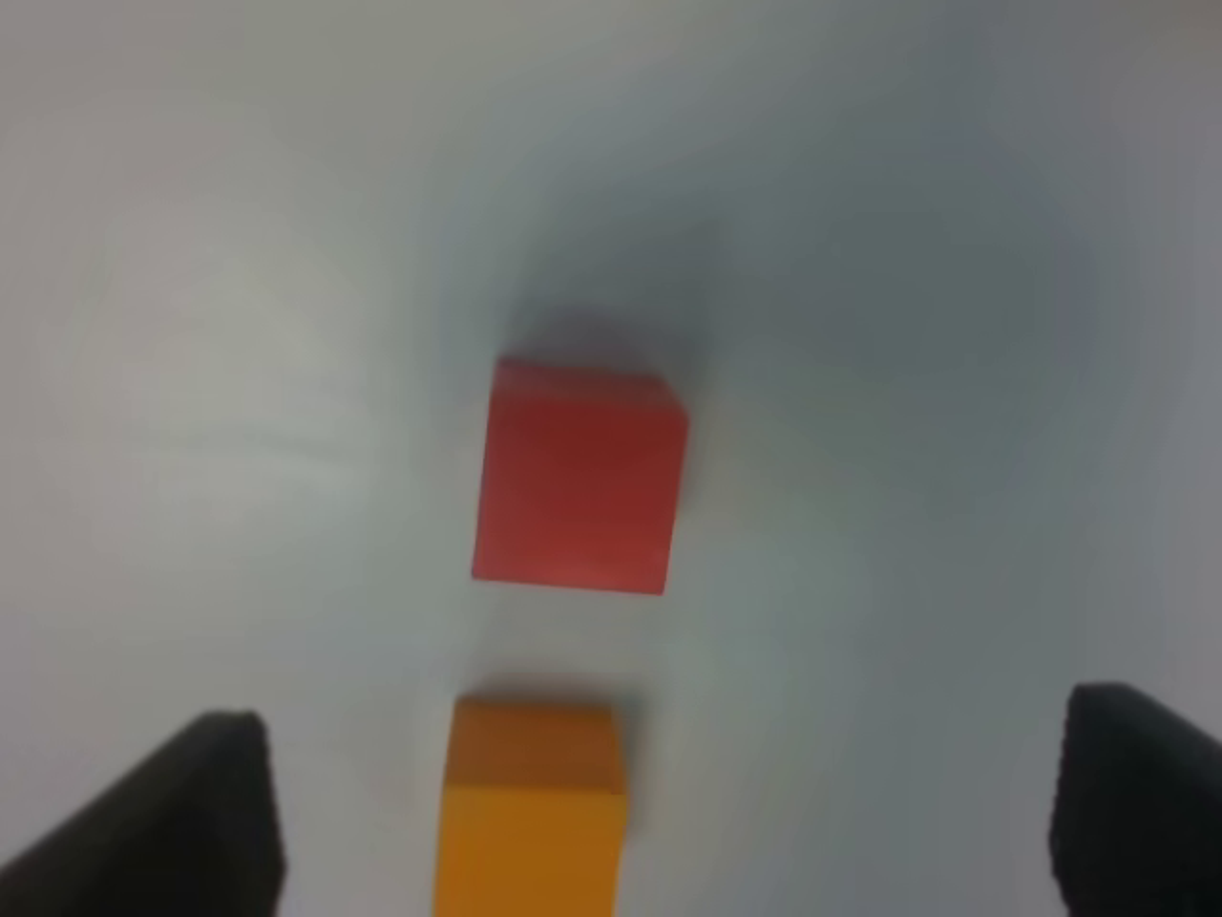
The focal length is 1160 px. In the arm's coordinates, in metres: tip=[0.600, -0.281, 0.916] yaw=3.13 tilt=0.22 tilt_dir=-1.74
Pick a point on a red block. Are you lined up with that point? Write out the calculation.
Red block: pixel (579, 474)
Spot straight below the gripper: (586, 500)
Offset right in the image ≈ -0.001 m
Offset up in the image ≈ 0.005 m
Image right, in the arm's axes = (cos(yaw), sin(yaw)) = (cos(3.13), sin(3.13)) = (-1.000, 0.012)
Image up, in the arm's axes = (-sin(yaw), cos(yaw)) = (-0.012, -1.000)
Move = offset right × image right + offset up × image up = -0.001 × (-1.000, 0.012) + 0.005 × (-0.012, -1.000) = (0.001, -0.005) m
Goal = tip + move = (0.600, -0.281) + (0.001, -0.005) = (0.601, -0.286) m
Length of the move = √(0.001² + (-0.005)²) = 0.005 m
Lined up (within 0.02 m)? 0.005 < 0.02, so yes
